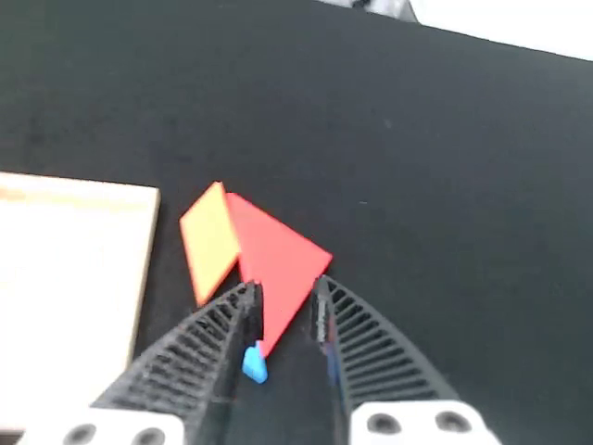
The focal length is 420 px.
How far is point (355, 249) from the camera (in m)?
0.235
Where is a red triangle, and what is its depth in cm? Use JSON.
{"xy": [279, 259], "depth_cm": 22.2}
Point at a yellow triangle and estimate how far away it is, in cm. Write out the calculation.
Location: (210, 243)
Endpoints: (184, 248), (235, 237)
Size in the image = sqrt((235 - 184)^2 + (248 - 237)^2) = 52 px
Actual size: about 2.7 cm
Depth = focal length * actual size / size in the image = 420 * 2.7 / 52 = 21.8 cm
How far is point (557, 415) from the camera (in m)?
0.207
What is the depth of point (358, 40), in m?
0.346
